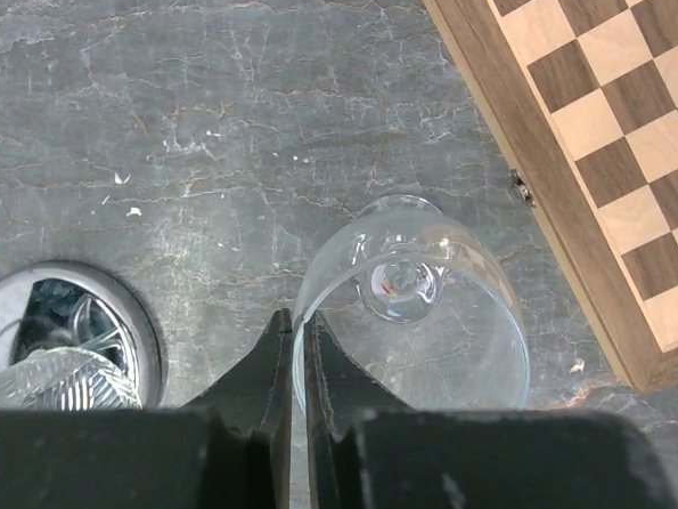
what depth is the table at (51, 101) at
A rough figure will do. Tell me briefly.
Its depth is about 33 cm.
Range to the spot at pixel (140, 15)? A rough figure will do. Tell me briefly.
32 cm from the camera.
I'd like the distance from the camera to the spot at pixel (299, 150). A rough figure will do. Tell me briefly.
The spot at pixel (299, 150) sits about 32 cm away.
Taking 20 cm as the threshold, is the spot at pixel (341, 178) beyond it from the camera?
yes
Please report the distance between the lens and the spot at pixel (177, 388). A rough figure will do. Tell me briefly.
It's about 35 cm away.
Could you estimate how far the spot at pixel (51, 29) is from the camera? A rough figure will do. Tell me briefly.
It's 32 cm away.
